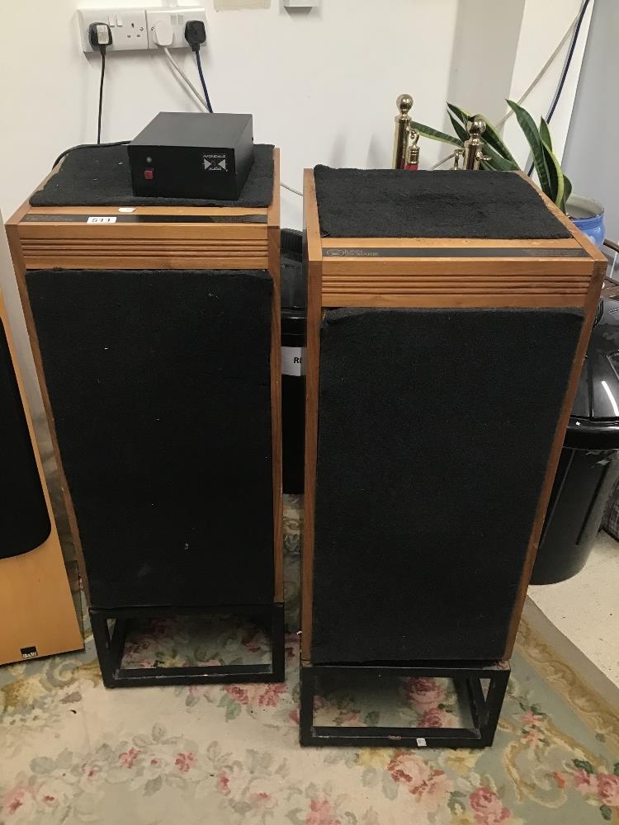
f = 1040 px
Report the depth value at the black metal speaker stand at <412, 736>. [m] Just the number.
1.91
Which is farther out, the black speaker grille cloth at <431, 475> or the black bin lid at <292, 275>?
black bin lid
distance from camera to the black power cable at <101, 44> (m)? Just the number.
2.10
How far apart are pixel <113, 469> and the black power cable at <101, 44> in real space, point to point (m)? Just the number.
0.92
Which one is more distant from the lens: pixel <225, 32> or pixel <93, 316>?
pixel <225, 32>
How far into the scene is pixel <386, 645>, counting from the camera (m)? Just the number.
1.81
